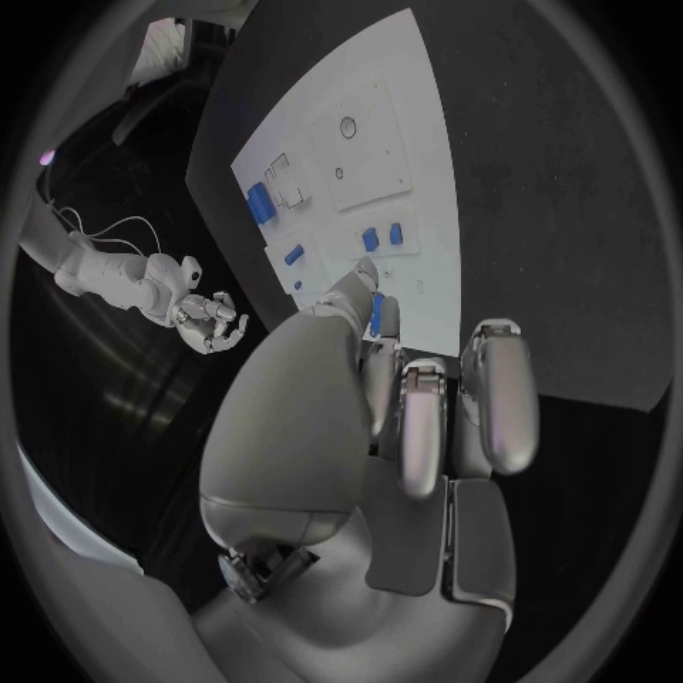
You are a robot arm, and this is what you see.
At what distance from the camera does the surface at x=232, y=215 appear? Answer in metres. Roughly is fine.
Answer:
0.42 m
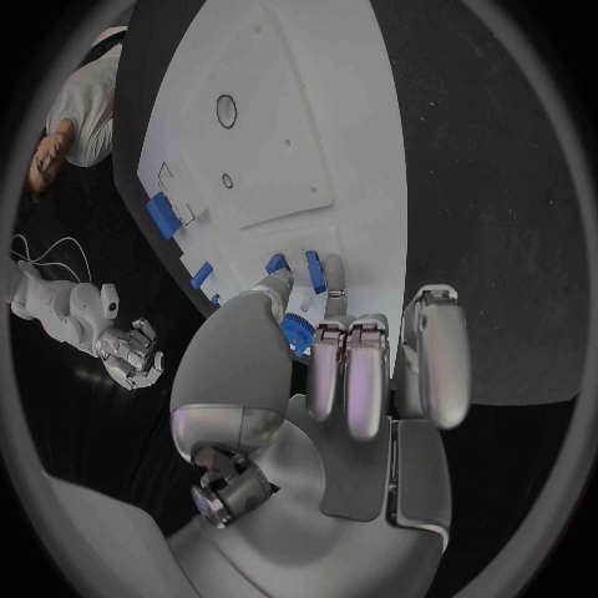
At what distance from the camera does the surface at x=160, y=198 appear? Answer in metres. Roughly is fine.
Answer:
0.19 m
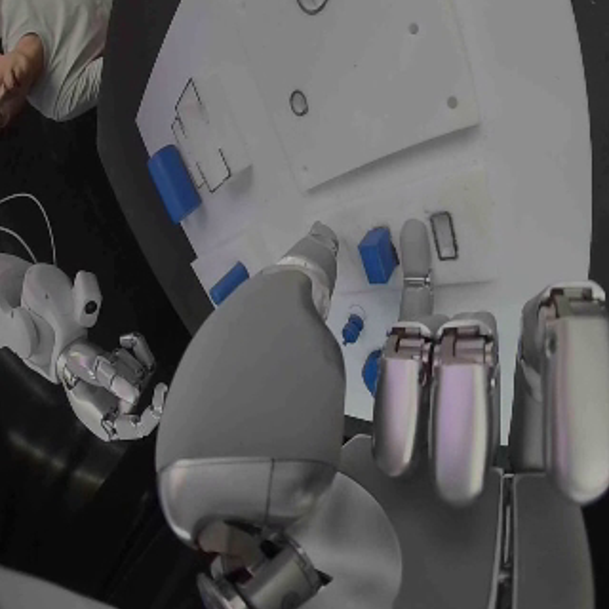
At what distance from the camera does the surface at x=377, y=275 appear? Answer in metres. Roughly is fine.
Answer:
0.14 m
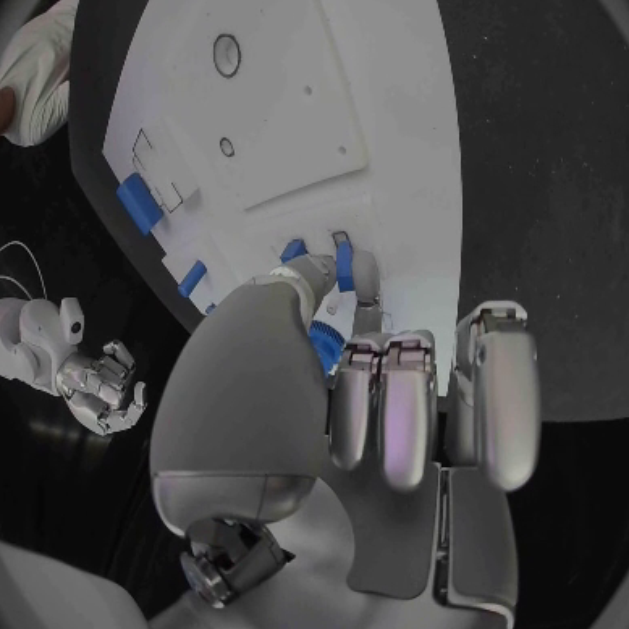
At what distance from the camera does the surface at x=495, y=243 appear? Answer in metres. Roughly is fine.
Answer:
0.11 m
